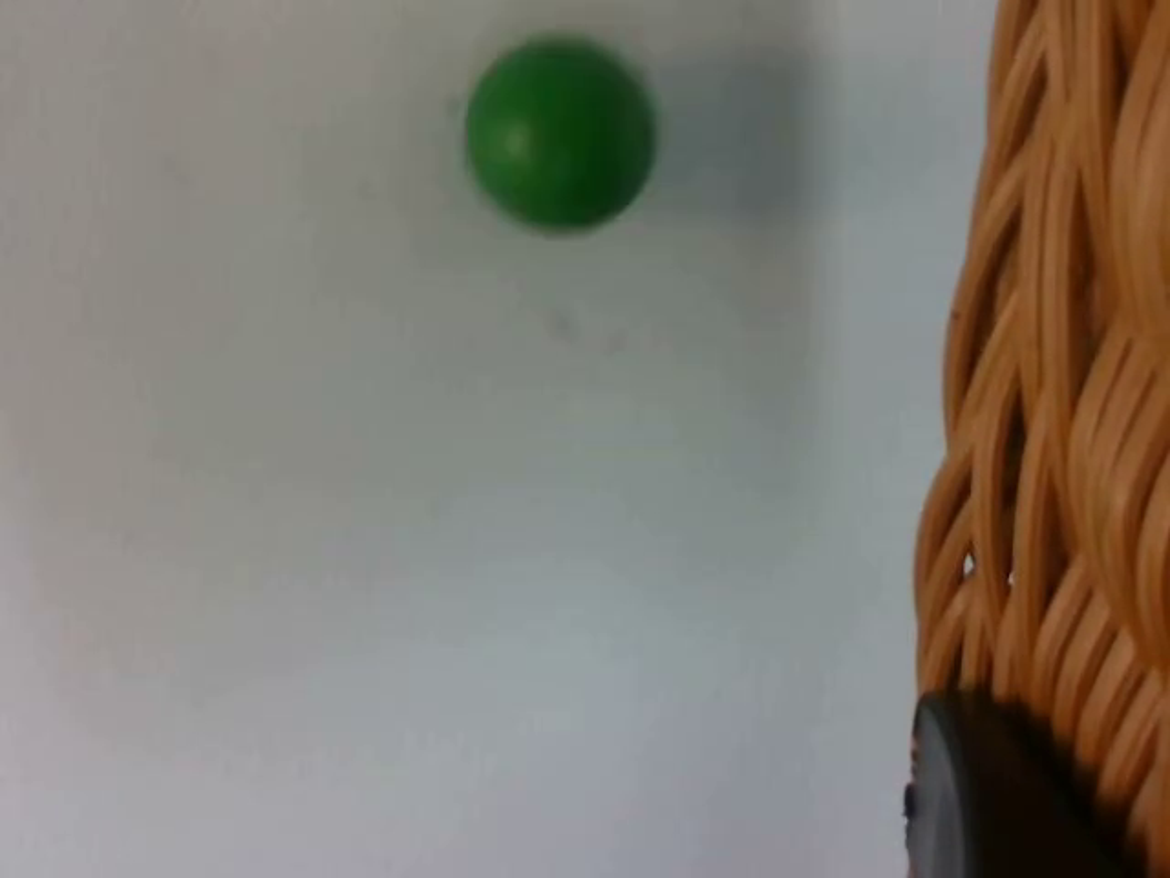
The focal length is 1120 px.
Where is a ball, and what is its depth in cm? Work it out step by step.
Pixel: (562, 134)
Opposite edges: (465, 133), (655, 133)
Apparent size = 655 - 465 = 190 px
True size ≈ 4.5 cm
Depth = focal length × true size / apparent size = 1120 × 4.5 / 190 = 26.5 cm
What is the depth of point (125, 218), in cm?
24.8
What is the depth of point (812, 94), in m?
0.314
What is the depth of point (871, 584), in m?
0.358
